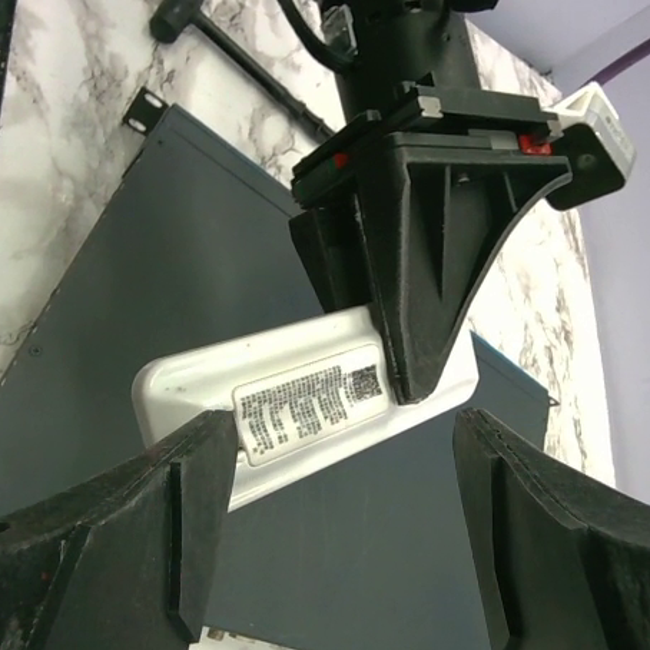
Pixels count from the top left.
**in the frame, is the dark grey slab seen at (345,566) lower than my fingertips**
Yes.

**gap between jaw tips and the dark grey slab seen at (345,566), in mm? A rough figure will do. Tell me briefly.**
Right now, the dark grey slab seen at (345,566) is 264 millimetres from the gripper tips.

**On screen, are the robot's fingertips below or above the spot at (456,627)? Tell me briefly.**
In the shot, the robot's fingertips are above the spot at (456,627).

